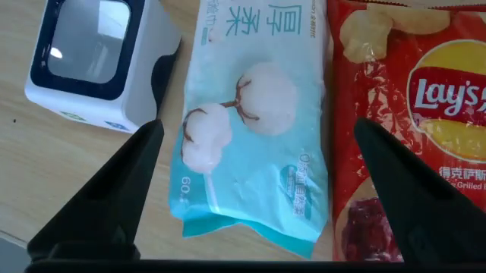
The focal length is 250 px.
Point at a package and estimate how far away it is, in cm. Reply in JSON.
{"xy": [248, 171], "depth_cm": 16.7}
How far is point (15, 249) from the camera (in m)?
0.23
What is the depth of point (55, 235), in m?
0.07
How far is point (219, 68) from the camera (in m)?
0.18
